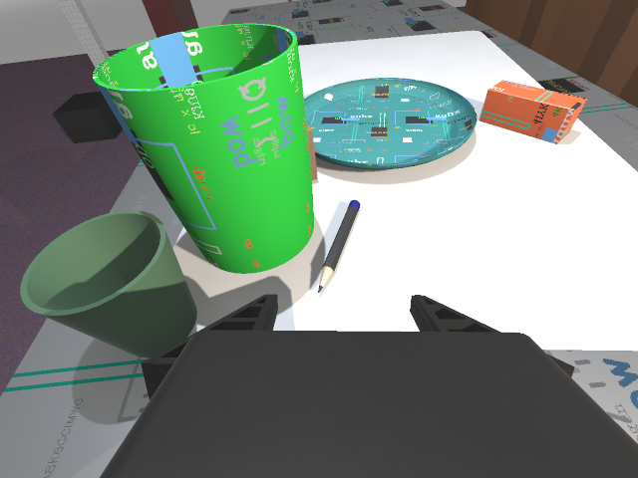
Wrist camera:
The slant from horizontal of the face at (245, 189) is 88 degrees.
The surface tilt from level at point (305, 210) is 87 degrees.
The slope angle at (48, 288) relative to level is 81 degrees.
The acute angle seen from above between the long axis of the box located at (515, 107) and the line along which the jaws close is 47 degrees.
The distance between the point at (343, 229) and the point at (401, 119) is 21 cm.
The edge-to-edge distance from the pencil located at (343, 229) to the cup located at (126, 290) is 9 cm.
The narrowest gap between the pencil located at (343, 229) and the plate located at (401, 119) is 4 cm.
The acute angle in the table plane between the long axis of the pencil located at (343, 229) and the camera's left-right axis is 70 degrees.
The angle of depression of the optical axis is 47 degrees.
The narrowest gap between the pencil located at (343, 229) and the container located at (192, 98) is 2 cm.
